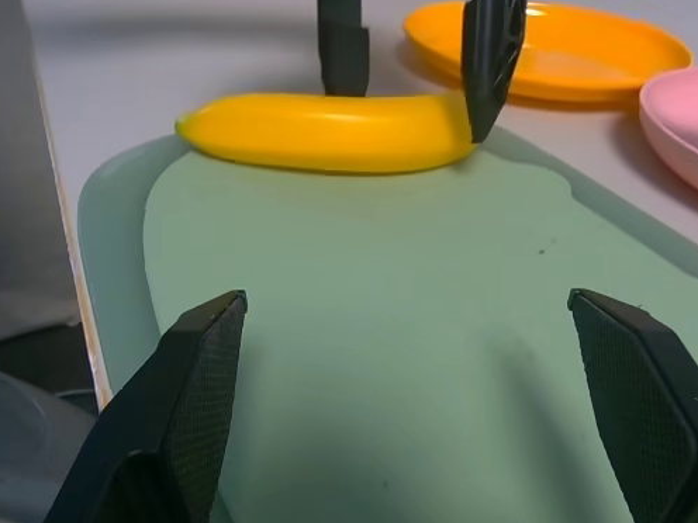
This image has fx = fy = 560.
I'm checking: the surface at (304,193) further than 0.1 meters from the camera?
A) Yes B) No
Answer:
A)
